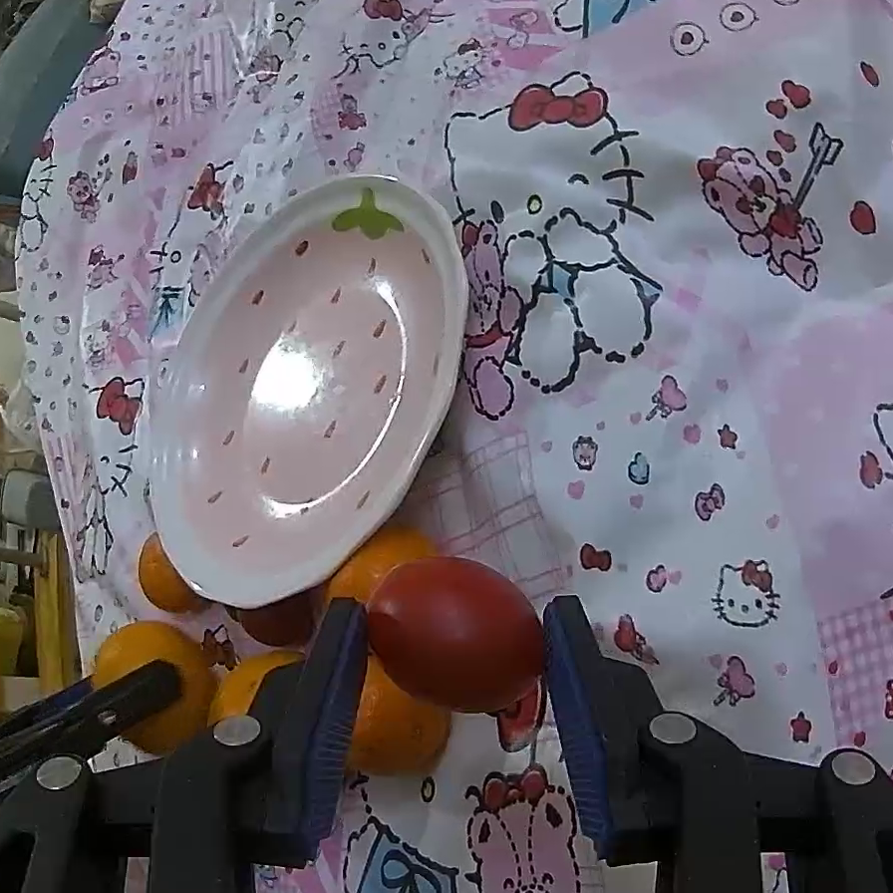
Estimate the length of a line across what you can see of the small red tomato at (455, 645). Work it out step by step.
Physical span: about 3.2 cm
Edges: (455, 557), (455, 710)
Span in pixels = 710 - 557 = 153 px
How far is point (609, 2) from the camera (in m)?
0.201
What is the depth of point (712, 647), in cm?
13.9
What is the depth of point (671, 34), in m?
0.179
